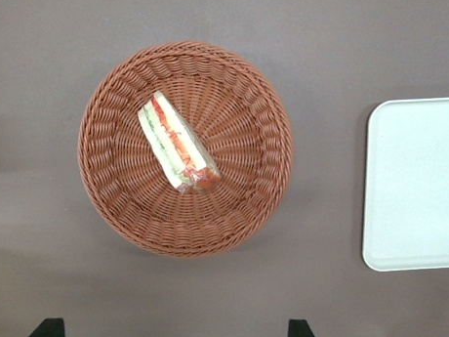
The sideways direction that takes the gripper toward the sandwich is left.
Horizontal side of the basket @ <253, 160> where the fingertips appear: left
